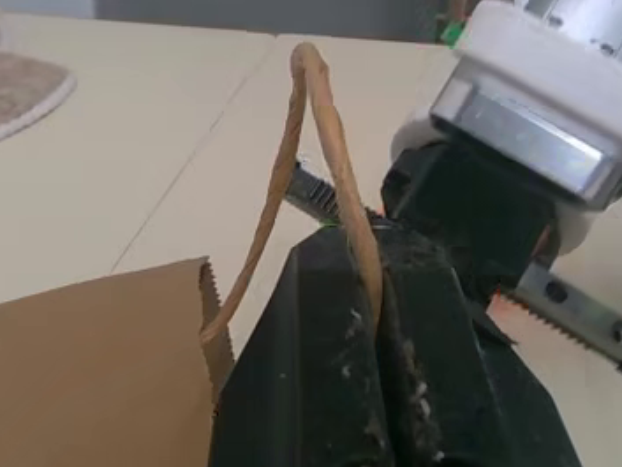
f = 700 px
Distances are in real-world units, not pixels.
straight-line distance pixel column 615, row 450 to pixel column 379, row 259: 28 centimeters
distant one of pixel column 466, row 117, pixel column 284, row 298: Pixel column 466, row 117
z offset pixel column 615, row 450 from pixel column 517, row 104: 15 centimeters
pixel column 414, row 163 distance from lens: 18 centimeters
